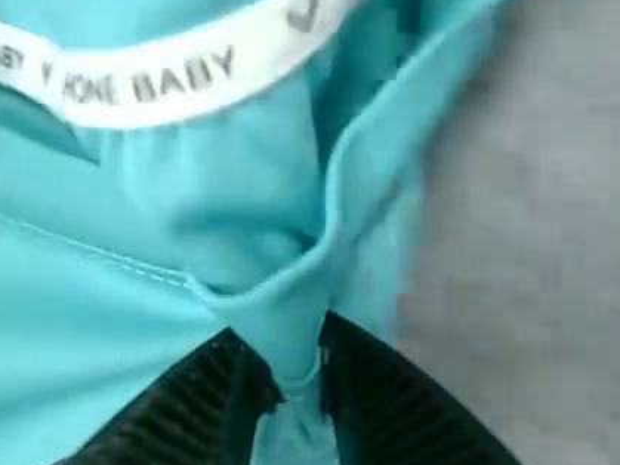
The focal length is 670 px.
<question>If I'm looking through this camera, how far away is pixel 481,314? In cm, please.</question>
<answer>15.0 cm.</answer>
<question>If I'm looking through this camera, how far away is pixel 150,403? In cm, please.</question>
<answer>10.4 cm.</answer>
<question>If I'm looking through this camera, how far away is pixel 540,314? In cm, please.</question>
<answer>14.8 cm.</answer>
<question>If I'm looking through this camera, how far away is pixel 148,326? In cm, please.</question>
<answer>15.2 cm.</answer>
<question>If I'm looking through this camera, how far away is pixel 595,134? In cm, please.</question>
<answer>13.6 cm.</answer>
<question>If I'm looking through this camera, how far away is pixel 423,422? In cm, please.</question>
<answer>10.0 cm.</answer>
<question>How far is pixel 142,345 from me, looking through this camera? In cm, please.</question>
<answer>15.3 cm.</answer>
